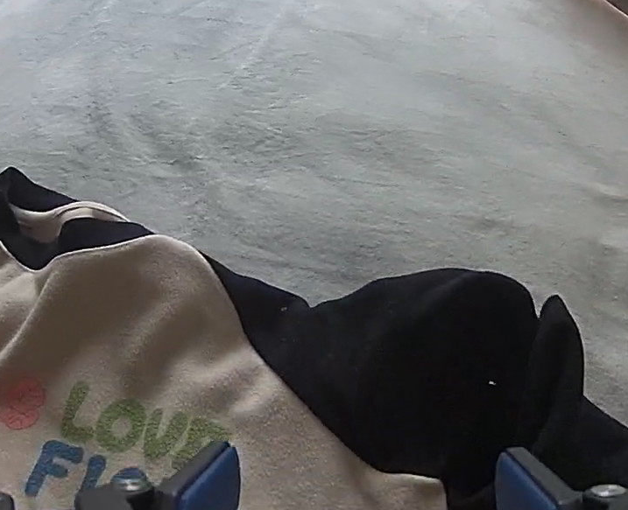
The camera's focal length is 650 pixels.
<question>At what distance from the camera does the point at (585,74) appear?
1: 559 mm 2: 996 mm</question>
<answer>1</answer>
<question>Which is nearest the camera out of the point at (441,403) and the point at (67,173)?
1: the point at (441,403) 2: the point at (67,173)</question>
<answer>1</answer>
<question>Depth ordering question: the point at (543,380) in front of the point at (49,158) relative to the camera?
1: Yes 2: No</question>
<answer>1</answer>
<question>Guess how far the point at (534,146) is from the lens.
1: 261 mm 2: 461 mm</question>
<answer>2</answer>
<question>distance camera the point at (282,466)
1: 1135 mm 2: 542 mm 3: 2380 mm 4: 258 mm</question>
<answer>4</answer>
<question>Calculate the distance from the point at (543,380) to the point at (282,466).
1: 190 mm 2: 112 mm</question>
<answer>2</answer>
